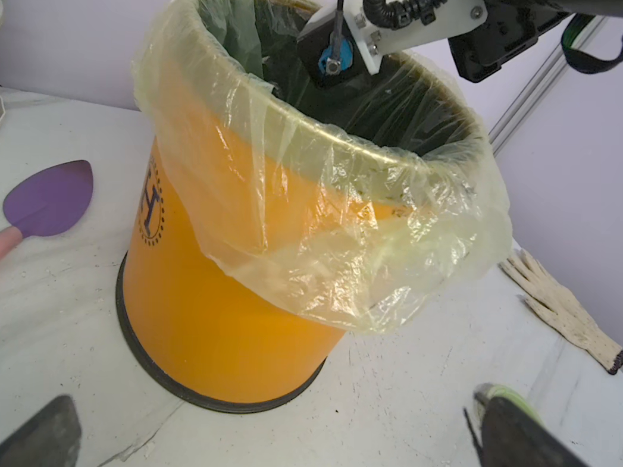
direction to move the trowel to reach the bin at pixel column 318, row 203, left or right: right
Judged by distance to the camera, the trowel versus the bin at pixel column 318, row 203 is farther.
